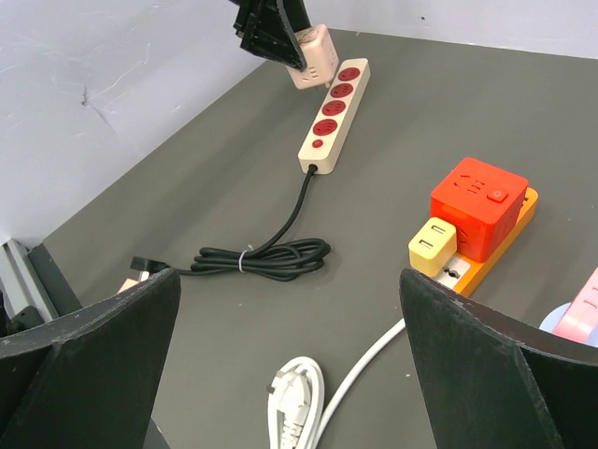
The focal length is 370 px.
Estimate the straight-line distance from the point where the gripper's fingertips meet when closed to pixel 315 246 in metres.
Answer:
0.278

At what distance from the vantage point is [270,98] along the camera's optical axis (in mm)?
682

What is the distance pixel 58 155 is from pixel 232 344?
1.677 feet

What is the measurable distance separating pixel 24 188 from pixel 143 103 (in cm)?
26.1

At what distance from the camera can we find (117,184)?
657 millimetres

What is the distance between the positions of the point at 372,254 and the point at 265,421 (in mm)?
200

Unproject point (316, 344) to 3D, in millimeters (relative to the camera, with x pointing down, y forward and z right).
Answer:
(117, 365, 17)

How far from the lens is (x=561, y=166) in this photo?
1.340 ft

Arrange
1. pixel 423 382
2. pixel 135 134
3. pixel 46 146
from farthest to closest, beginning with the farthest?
pixel 135 134 > pixel 46 146 > pixel 423 382

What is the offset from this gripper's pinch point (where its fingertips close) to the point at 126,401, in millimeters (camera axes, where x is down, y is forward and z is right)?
(29, -47, -45)

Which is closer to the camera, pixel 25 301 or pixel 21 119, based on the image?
pixel 25 301

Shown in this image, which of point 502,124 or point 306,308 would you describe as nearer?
point 306,308

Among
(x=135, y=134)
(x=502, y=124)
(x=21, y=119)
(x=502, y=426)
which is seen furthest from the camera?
(x=135, y=134)

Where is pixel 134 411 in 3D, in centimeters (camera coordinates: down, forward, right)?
(5.4, 10.7, -4.9)

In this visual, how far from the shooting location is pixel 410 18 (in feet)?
2.124

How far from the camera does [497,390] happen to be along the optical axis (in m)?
0.078

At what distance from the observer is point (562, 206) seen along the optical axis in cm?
37.9

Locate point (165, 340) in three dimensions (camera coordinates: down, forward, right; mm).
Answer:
(41, 133, -49)

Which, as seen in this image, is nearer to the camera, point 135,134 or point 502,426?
point 502,426

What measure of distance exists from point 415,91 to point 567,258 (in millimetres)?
337

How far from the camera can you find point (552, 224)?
36.9 centimetres

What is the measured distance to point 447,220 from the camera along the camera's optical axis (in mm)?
322

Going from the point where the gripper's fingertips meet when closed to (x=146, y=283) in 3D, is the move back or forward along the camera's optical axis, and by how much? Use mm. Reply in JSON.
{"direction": "back", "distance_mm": 28}

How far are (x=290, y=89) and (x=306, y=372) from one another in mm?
524

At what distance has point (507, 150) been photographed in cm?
44.4

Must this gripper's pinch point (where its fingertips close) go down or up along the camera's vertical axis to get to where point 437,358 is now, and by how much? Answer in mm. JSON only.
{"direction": "down", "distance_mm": 20}

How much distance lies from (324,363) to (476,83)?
0.457 m
